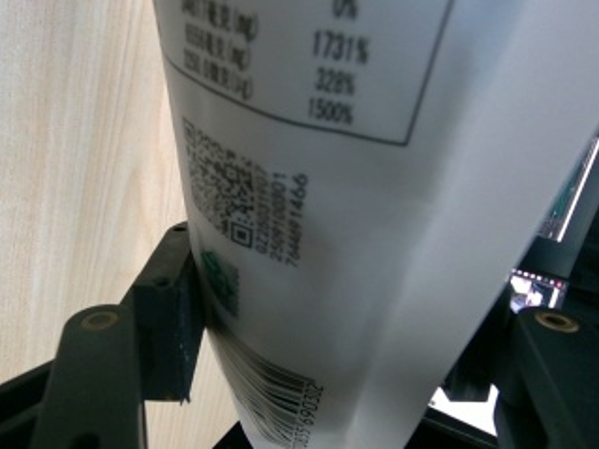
**Question:** What distance is the package located at (308, 139) from the camera at?
a) 3.6 inches
b) 1.1 inches
c) 1.9 inches
**Answer:** c

**Question:** What distance is the surface at (100, 19) from the camera at?
a) 3.1 inches
b) 6.4 inches
c) 1.5 inches
d) 0.7 inches
**Answer:** b

**Question:** What distance is the surface at (162, 280) from the camera at?
a) 1.6 inches
b) 3.0 inches
**Answer:** b

**Question:** What distance is the surface at (357, 292) from the camera at?
a) 2.4 inches
b) 3.7 inches
**Answer:** a

**Question:** What distance is the surface at (250, 282) from the camera at?
a) 2.7 inches
b) 1.3 inches
**Answer:** a

**Question:** What distance is the surface at (0, 369) from the camera at?
a) 3.4 inches
b) 24.2 inches
c) 12.5 inches
d) 6.5 inches
**Answer:** d

**Question:** How much more distant than the surface at (453, 23) is the surface at (6, 299)?
a) 4.7 inches
b) 7.0 inches
c) 3.1 inches
**Answer:** a

